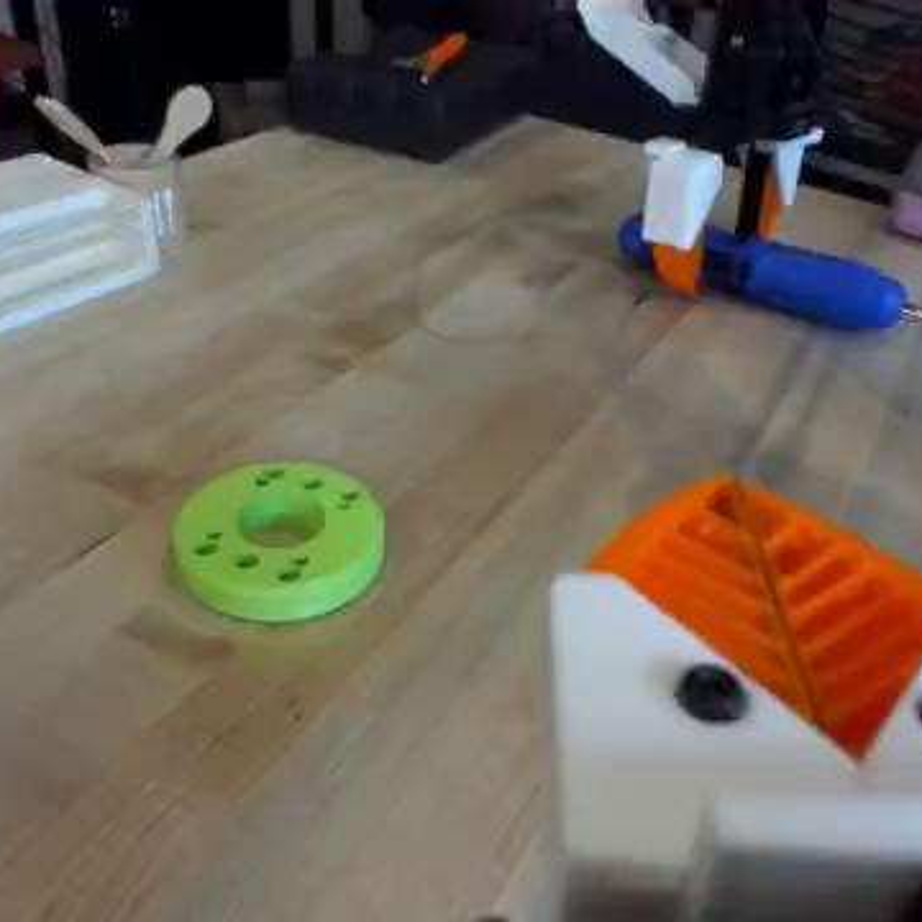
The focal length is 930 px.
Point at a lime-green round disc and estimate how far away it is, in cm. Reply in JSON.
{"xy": [280, 528], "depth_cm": 41.7}
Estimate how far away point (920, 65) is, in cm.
164.5
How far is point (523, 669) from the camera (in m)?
0.38
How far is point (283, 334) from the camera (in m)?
0.58
